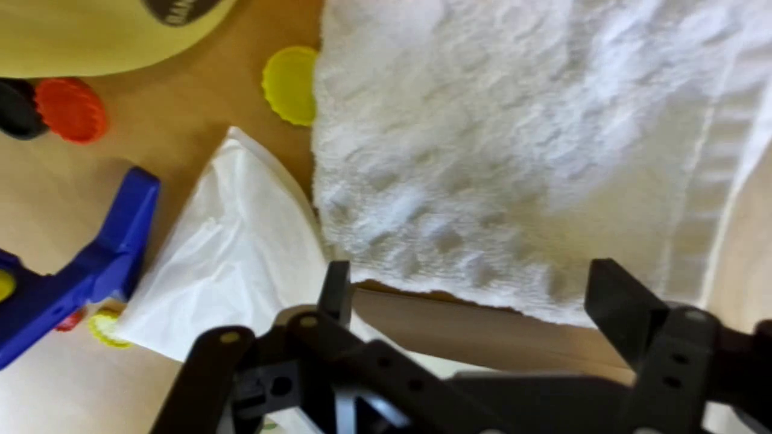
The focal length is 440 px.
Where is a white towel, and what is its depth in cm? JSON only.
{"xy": [470, 144], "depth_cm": 17.1}
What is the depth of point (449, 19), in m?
0.15
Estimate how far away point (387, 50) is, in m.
0.15
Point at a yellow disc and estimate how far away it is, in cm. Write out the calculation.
Location: (291, 84)
Edge pixels: (287, 121), (290, 46)
Size in the image = √((290 - 287)² + (121 - 46)²) = 75 px
True size ≈ 3.1 cm
Distance = focal length × true size / size in the image = 440 × 3.1 / 75 = 18.2 cm
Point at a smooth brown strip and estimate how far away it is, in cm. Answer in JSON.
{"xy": [470, 328], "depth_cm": 22.6}
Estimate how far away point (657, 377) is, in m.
0.09
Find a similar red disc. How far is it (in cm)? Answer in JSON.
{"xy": [72, 111], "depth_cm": 21.1}
